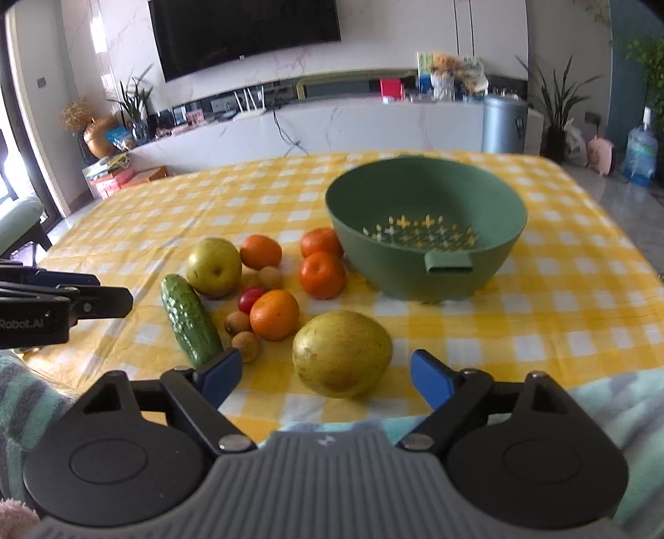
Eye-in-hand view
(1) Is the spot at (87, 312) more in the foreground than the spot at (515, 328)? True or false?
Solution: true
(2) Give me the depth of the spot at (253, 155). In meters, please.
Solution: 1.8
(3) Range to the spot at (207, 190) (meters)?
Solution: 0.6
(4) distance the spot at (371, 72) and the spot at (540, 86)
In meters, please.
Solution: 1.2
